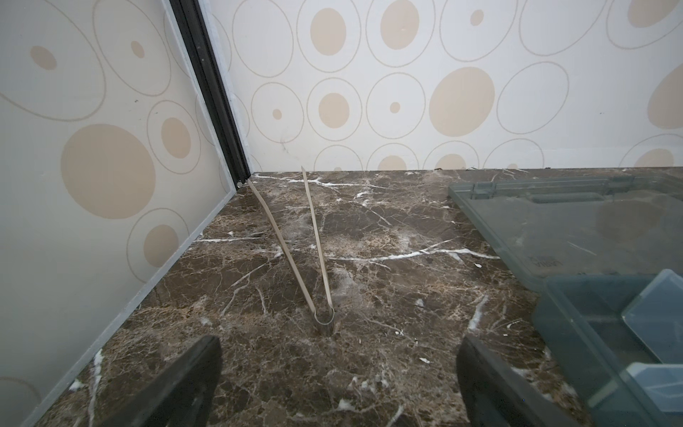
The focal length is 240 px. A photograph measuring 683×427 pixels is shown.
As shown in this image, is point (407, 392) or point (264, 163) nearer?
point (407, 392)

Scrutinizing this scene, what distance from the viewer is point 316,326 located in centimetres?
22.0

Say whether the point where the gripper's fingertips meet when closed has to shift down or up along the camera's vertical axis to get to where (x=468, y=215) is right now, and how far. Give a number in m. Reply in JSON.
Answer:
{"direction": "up", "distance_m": 0.047}

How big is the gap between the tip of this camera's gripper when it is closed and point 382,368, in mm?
119

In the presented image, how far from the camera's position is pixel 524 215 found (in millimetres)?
316

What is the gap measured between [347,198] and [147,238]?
0.290 m

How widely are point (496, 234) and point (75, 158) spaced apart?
0.460 meters

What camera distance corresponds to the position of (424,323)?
214mm

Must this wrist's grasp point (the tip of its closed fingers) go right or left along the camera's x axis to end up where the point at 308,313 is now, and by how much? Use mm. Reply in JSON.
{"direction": "left", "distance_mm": 28}

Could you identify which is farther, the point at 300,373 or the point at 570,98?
the point at 570,98

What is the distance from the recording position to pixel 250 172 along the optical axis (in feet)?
1.769

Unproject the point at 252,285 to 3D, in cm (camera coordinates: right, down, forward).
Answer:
(-9.5, 7.5, 26.3)

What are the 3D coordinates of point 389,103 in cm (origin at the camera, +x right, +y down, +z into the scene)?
(9.1, -18.5, 43.2)

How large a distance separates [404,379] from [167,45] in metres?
0.507

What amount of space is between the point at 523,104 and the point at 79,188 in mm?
628

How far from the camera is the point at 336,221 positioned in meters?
0.342

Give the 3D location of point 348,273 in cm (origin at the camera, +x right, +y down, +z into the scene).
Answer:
(1.1, 6.2, 26.6)

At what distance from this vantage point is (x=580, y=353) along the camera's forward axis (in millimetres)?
154

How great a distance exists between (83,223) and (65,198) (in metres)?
0.029

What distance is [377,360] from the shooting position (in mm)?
193

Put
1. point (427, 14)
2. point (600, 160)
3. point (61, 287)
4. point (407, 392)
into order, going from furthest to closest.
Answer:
point (600, 160) → point (427, 14) → point (61, 287) → point (407, 392)

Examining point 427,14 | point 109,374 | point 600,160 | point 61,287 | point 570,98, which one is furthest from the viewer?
point 600,160

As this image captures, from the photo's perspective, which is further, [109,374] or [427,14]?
[427,14]

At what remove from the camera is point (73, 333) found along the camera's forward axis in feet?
0.820

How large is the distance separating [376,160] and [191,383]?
1.501 feet

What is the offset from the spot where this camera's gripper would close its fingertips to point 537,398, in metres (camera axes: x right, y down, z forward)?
(0.053, -0.005, -0.031)

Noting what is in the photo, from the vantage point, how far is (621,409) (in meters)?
0.131
